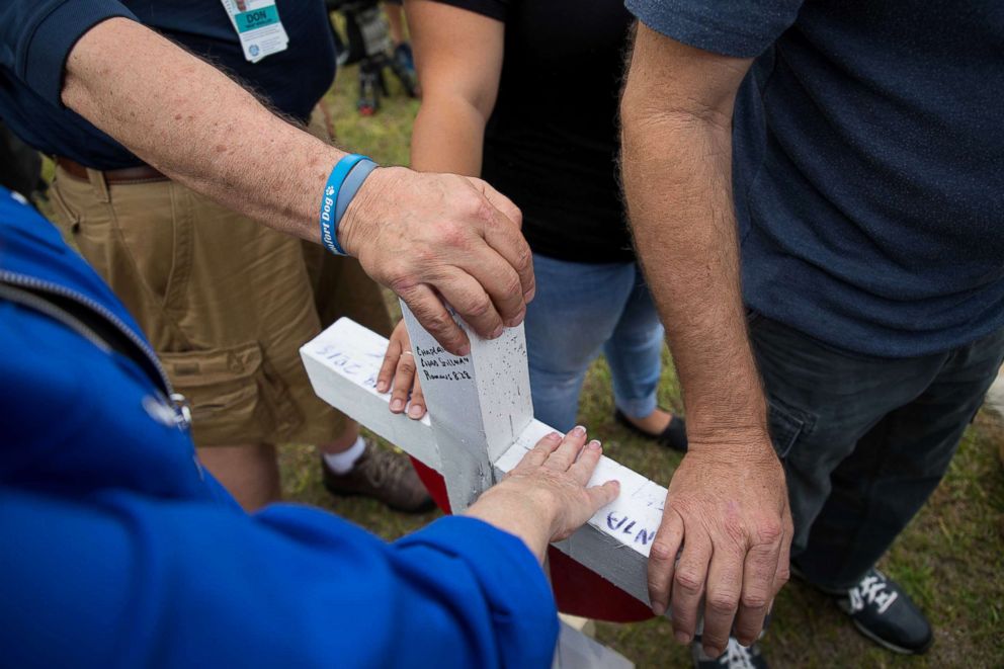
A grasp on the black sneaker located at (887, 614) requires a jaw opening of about nine centimetres.
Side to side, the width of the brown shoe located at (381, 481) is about ten centimetres.
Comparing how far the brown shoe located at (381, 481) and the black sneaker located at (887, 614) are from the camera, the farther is the brown shoe.
